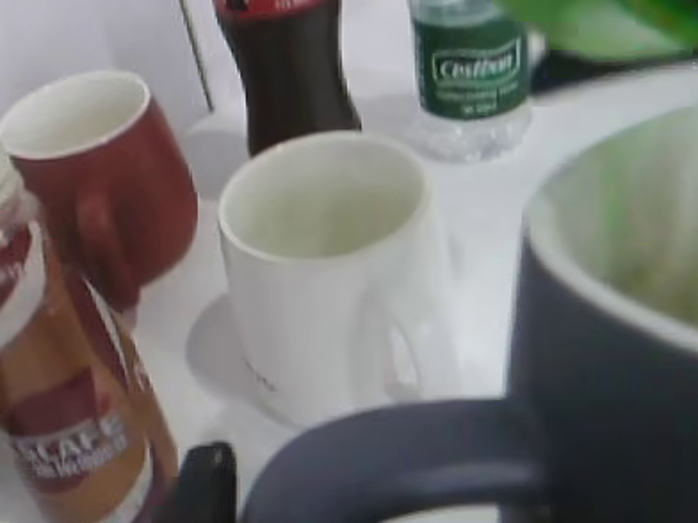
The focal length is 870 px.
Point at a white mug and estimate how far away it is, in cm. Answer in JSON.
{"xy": [321, 310], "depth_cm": 30.6}
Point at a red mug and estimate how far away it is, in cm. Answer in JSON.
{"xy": [91, 146], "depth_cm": 40.0}
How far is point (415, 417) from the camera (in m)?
0.08
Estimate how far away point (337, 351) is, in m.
0.32
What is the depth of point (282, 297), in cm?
30.9
